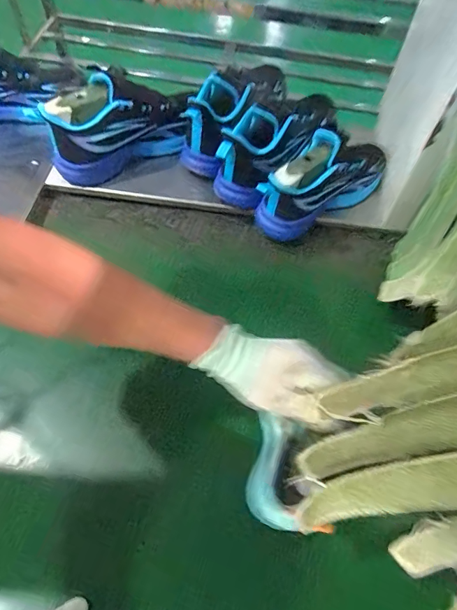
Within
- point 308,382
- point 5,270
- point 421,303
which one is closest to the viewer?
point 5,270

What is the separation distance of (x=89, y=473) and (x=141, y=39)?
104.4 centimetres

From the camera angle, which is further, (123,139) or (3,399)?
(123,139)

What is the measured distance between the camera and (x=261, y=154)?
590mm

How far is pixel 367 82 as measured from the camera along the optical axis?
3.421ft

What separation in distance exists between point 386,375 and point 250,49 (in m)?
1.106

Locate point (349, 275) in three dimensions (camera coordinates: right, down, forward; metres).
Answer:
(0.183, -0.045, 0.637)

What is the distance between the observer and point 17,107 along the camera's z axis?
689 millimetres

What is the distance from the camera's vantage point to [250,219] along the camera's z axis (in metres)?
0.665

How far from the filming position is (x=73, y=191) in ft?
2.223

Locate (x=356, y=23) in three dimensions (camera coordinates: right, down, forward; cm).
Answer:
(23.8, -52.2, 77.8)

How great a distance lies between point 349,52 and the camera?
1019 millimetres

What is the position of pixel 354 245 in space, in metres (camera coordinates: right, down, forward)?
(0.197, -0.093, 0.655)

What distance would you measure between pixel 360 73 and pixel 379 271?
0.678m

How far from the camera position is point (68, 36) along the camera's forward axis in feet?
3.444

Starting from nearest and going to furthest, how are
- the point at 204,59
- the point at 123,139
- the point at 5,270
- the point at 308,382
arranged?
the point at 5,270, the point at 308,382, the point at 123,139, the point at 204,59

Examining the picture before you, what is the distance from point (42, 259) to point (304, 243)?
0.423m

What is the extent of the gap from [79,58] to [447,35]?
0.852m

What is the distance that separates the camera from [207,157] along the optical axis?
0.638 meters

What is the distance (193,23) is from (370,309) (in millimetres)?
1080

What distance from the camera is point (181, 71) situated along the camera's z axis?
1.046 meters

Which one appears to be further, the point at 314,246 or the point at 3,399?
the point at 314,246
